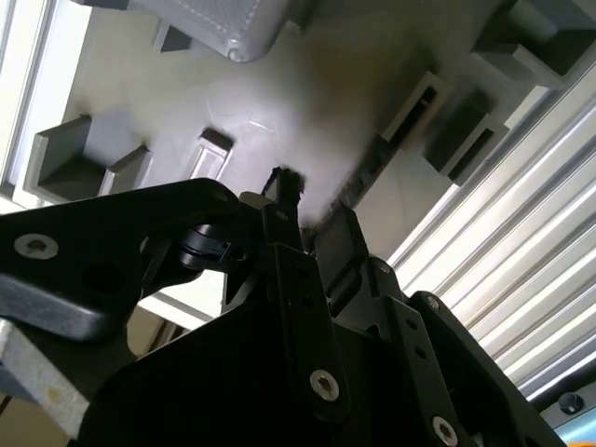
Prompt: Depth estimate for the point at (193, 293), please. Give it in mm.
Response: approx. 264 millimetres

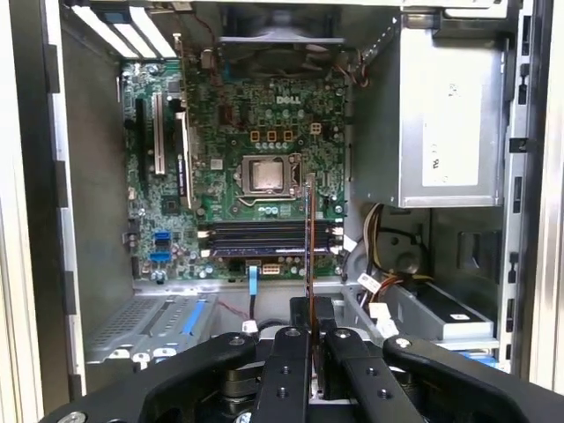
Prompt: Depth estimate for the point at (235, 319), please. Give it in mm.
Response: approx. 427 millimetres

